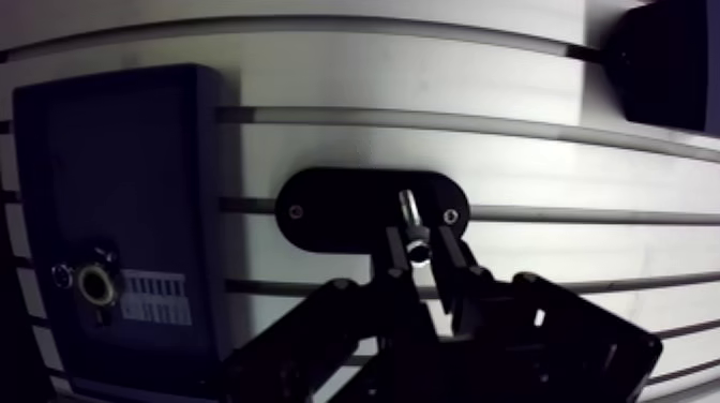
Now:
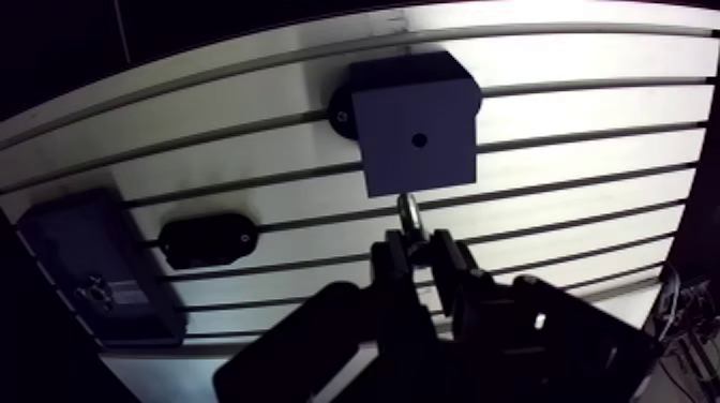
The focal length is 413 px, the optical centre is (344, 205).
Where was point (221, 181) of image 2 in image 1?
[442, 106]
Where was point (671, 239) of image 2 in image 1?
out of view
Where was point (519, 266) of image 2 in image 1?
[702, 322]
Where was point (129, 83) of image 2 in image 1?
out of view
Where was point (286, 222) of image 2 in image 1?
[503, 210]
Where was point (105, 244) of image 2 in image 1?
[157, 186]
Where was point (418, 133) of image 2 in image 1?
out of view
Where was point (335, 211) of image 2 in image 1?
[577, 201]
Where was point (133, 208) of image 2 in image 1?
[246, 125]
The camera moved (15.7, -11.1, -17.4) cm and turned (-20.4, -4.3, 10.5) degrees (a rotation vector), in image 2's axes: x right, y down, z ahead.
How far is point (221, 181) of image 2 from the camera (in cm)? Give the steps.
In image 1: (442, 106)
Lens distortion: small
Corrected for the turn = (442, 106) rotated by (20.4, 4.3, -10.5) degrees = (457, -101)
Disparity in y = -101 − 181 = -282 px
Pixels from centre = -101 − 205 = -306 px
Depth = (focal length × move down − pixels from centre × move ahead) / disparity = (413 × (-11.1) − (-306) × (-17.4)) / (-282) = (-4584.3 − 5324.4) / (-282) = -9908.7 / (-282) = 35.1 cm
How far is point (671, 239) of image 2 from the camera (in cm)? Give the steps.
In image 1: out of view, so can't triangulate
Depth by eye ≈ 39.6 cm
